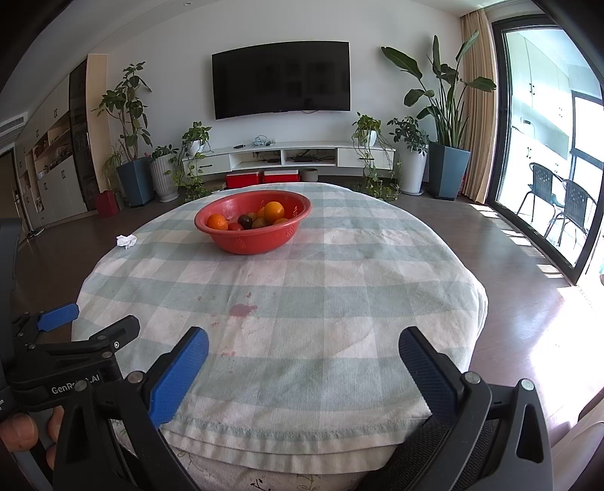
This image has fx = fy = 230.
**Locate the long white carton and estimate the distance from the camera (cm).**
I can't find the long white carton in this picture.

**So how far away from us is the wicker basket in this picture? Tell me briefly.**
This photo doesn't show any wicker basket.

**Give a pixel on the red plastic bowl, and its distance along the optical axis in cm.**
(254, 221), 41.2 cm

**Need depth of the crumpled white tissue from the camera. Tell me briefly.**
The crumpled white tissue sits 38.9 cm from the camera.

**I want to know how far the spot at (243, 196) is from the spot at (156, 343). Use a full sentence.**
The direct distance between the spot at (243, 196) and the spot at (156, 343) works out to 32.7 cm.

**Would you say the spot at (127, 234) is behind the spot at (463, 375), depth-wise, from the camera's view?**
yes

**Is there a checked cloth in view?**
yes

